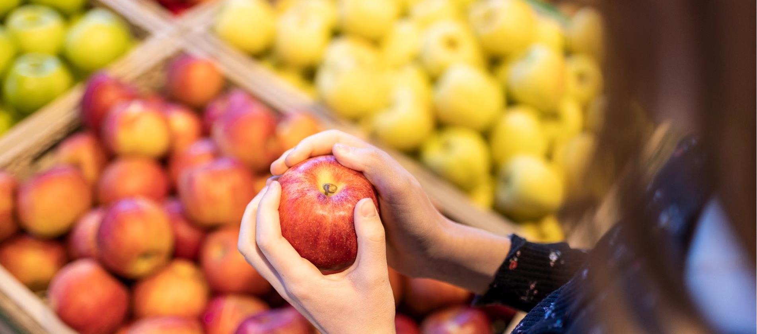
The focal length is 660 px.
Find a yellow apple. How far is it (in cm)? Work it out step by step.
Pixel: (528, 189)
Edge pixels: (495, 192), (562, 185)
Span in the image = sqrt((562 - 495)^2 + (192 - 185)^2) = 67 px
Actual span ≈ 7.6 cm
Distance = focal length * actual span / span in the image = 660 * 7.6 / 67 = 74.9 cm
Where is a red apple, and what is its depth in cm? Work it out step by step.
Pixel: (322, 210)
Edge pixels: (320, 157), (325, 270)
Span in the image = sqrt((325 - 320)^2 + (270 - 157)^2) = 113 px
Actual span ≈ 7.1 cm
Distance = focal length * actual span / span in the image = 660 * 7.1 / 113 = 41.5 cm
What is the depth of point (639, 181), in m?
0.288
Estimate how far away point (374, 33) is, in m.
0.883
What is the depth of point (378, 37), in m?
0.892
